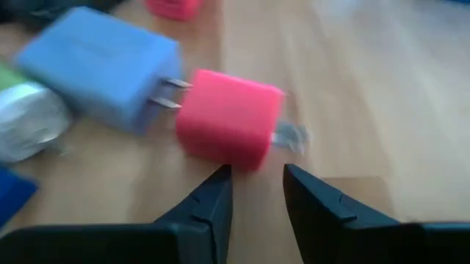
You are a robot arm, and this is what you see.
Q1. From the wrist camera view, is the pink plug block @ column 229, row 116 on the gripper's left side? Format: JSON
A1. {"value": true}

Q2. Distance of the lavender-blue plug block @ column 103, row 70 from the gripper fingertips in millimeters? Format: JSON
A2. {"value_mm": 86}

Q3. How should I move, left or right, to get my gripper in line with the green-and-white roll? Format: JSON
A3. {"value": "left"}

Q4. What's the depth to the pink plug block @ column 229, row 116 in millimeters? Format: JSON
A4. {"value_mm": 96}

